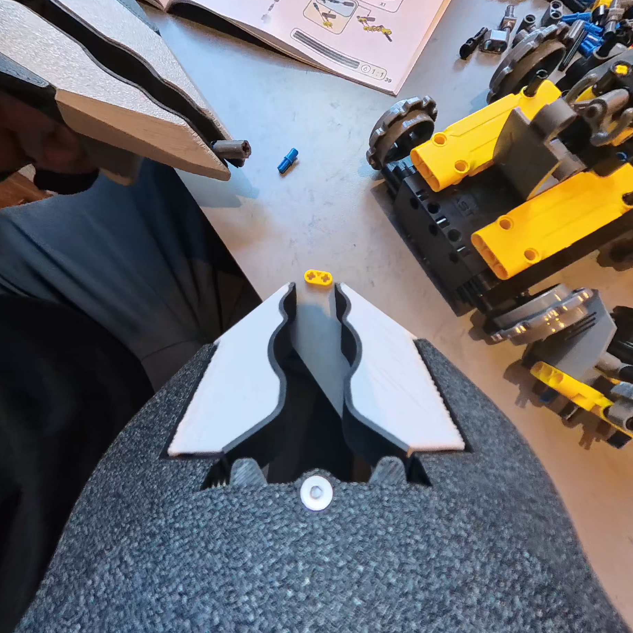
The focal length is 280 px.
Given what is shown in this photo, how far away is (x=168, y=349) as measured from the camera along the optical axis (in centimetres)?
27.2

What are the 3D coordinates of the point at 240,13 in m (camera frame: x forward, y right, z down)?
(0.184, -0.051, -0.202)

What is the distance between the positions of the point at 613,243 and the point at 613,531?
0.461 ft

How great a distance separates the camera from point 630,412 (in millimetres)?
95

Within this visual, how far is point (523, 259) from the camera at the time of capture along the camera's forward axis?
11.1cm

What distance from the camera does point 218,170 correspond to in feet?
0.435

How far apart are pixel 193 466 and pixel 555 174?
165 millimetres

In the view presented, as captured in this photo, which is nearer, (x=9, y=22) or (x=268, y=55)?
(x=9, y=22)

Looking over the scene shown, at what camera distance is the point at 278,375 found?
0.269ft

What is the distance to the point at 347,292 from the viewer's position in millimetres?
127

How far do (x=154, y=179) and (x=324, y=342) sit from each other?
11.88 inches

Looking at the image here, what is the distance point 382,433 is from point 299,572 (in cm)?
3.2

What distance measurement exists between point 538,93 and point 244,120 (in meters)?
0.161

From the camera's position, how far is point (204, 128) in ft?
0.435

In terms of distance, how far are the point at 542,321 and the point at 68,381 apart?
0.264 m

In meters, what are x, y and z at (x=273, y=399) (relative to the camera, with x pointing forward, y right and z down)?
(0.075, -0.011, 0.022)

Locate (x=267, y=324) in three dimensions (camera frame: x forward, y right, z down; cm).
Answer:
(10.4, -1.8, 0.3)

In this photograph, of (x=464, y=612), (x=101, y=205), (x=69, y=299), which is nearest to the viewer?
(x=464, y=612)

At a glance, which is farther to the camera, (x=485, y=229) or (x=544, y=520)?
(x=485, y=229)

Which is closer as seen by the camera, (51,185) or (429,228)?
(429,228)

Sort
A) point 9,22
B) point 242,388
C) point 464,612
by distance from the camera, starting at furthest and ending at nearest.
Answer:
1. point 9,22
2. point 242,388
3. point 464,612

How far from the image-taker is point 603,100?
95 millimetres

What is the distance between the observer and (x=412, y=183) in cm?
12.9
